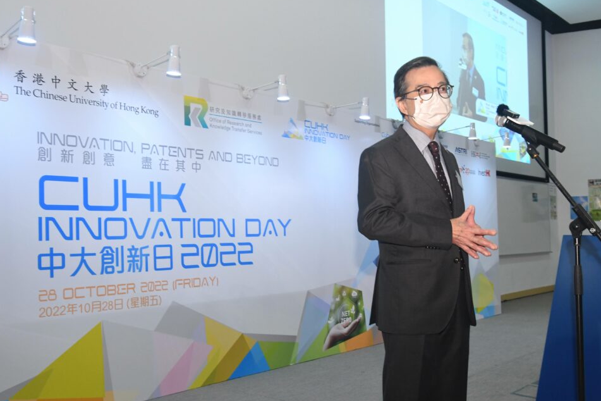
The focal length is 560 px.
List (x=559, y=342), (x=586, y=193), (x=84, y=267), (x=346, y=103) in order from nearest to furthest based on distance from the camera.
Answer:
(x=559, y=342) < (x=84, y=267) < (x=346, y=103) < (x=586, y=193)

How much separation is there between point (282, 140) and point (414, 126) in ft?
8.48

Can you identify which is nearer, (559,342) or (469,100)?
(559,342)

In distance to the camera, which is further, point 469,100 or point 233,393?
point 469,100

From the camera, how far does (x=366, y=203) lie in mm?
1665

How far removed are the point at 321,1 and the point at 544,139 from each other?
4.14 metres

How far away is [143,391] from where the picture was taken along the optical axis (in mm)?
3384

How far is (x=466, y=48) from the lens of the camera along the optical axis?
7723mm

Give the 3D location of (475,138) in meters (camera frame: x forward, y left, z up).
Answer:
(6.37, -1.99, 0.71)

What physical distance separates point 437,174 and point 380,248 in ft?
0.94

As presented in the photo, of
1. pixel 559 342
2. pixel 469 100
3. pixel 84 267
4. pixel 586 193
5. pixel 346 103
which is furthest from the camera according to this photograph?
pixel 586 193

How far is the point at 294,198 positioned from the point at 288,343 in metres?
1.12

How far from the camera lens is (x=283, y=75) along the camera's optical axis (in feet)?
13.7

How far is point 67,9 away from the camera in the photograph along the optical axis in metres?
3.84

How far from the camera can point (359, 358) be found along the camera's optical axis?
14.9 ft

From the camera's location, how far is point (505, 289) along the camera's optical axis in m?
8.47

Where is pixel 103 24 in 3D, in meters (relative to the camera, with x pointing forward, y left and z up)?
(4.04, 1.42, 1.26)

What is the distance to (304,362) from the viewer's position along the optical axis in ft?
14.3

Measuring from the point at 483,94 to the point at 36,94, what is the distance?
6496 millimetres

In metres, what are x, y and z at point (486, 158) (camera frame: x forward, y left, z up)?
(6.83, -2.27, 0.51)

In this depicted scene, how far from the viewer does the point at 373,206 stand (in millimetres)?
1615

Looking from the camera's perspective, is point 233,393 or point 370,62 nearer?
point 233,393

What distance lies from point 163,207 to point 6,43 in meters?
1.26
